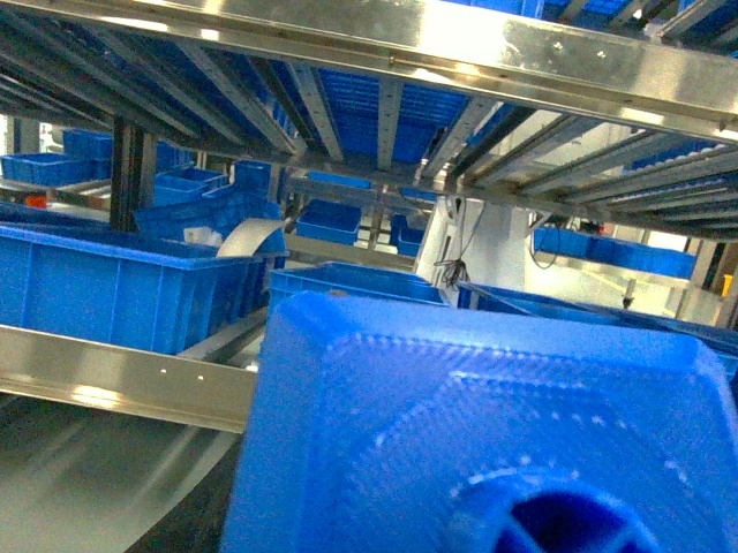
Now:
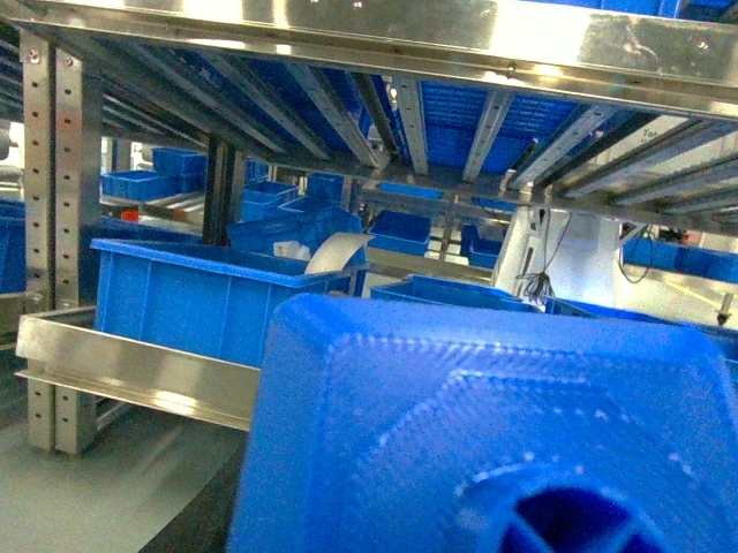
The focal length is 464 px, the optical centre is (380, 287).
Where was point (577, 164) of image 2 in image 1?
[480, 154]
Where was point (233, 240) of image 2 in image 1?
[140, 225]
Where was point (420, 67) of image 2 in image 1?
[307, 53]
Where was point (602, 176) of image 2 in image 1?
[503, 166]
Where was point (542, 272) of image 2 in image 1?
[458, 259]
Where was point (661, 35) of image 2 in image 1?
[522, 33]
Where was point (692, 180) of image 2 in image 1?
[577, 171]
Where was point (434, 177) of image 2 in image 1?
[350, 165]
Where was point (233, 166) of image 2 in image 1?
[142, 149]
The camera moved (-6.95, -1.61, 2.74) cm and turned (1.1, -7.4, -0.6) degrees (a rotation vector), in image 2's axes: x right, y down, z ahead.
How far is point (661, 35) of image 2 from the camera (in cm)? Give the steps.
In image 1: (522, 33)
Lens distortion: small
Without the rotation = (522, 33) rotated by (-1.1, 7.4, 0.6) degrees = (591, 34)
Parallax in x = 591 - 661 = -70 px
Pixels from centre = 591 - 380 = 211 px
Depth = (focal length × move right - pixels from centre × move ahead) / parallax = (464 × (-6.95) - 211 × 2.74) / (-70) = (-3224.8 - 578.14) / (-70) = -3802.94 / (-70) = 54.3 cm
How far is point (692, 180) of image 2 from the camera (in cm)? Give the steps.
In image 1: (577, 171)
Lens distortion: small
Without the rotation = (577, 171) rotated by (-1.1, 7.4, 0.6) degrees = (652, 176)
Parallax in x = 652 - 692 = -40 px
Pixels from centre = 652 - 380 = 272 px
Depth = (focal length × move right - pixels from centre × move ahead) / parallax = (464 × (-6.95) - 272 × 2.74) / (-40) = (-3224.8 - 745.28) / (-40) = -3970.08 / (-40) = 99.3 cm
